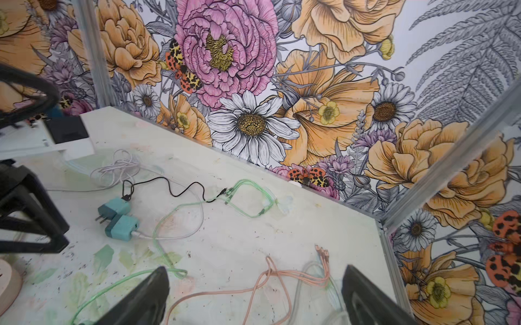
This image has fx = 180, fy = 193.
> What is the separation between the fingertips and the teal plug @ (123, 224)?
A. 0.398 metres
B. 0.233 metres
A
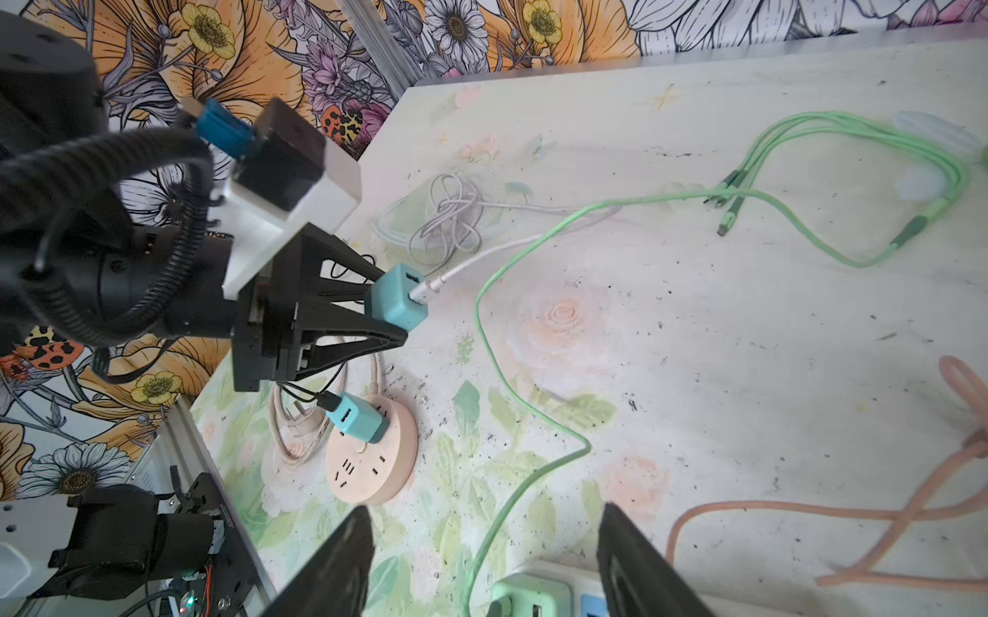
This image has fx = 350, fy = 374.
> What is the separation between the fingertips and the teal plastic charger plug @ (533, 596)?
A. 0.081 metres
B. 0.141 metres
B
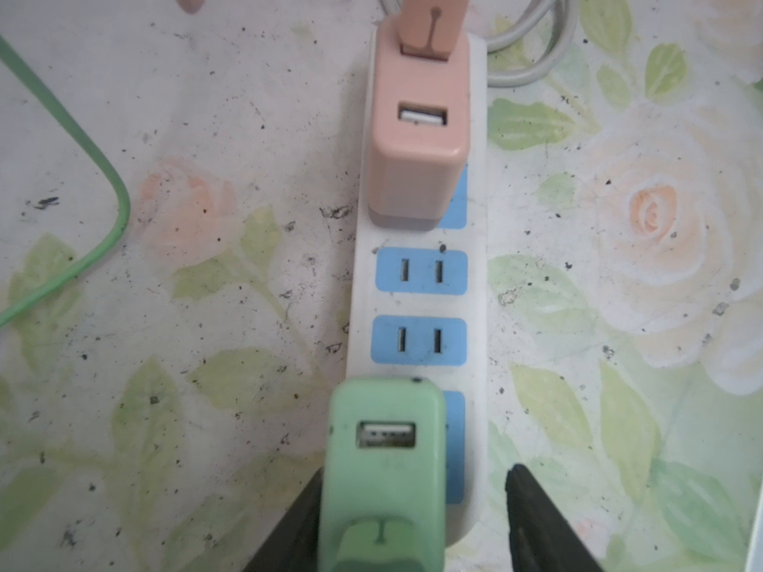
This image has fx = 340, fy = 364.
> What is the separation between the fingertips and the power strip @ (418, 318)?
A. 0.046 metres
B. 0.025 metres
A
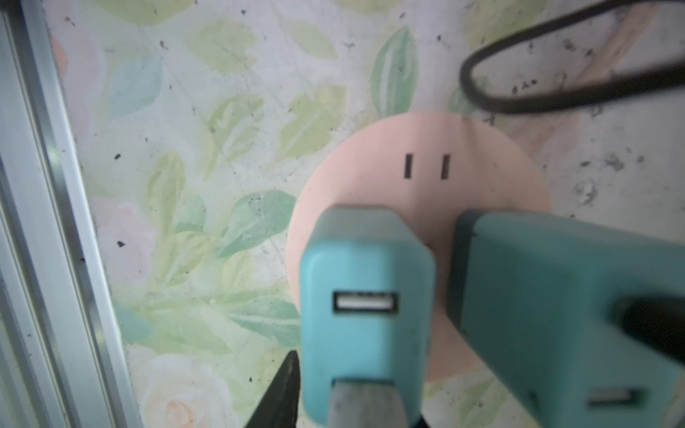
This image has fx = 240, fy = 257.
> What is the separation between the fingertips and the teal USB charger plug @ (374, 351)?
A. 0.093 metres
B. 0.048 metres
B
